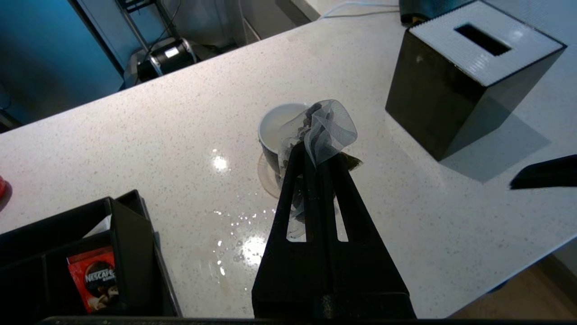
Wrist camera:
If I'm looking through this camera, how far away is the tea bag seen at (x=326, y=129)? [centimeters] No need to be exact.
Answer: 13 cm
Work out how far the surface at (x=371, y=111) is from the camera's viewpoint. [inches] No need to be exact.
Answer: 20 in
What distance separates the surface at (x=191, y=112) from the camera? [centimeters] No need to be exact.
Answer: 54 cm
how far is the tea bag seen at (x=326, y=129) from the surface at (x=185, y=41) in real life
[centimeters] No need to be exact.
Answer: 133 cm
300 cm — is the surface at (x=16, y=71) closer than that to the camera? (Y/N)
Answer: Y
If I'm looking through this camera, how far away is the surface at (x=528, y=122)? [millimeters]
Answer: 480 mm
